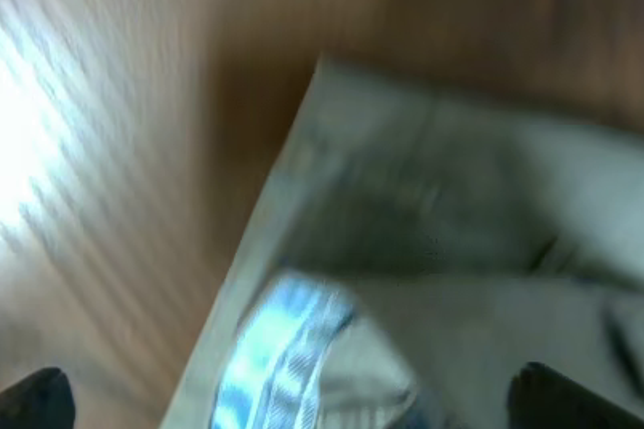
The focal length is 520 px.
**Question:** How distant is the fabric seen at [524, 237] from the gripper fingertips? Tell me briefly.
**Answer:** 0.139 metres from the fingertips.

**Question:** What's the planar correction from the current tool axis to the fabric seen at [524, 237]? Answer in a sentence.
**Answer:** The gripper should go 0.089 metres to the right and 0.025 metres down.

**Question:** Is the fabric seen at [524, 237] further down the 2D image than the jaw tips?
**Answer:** No.

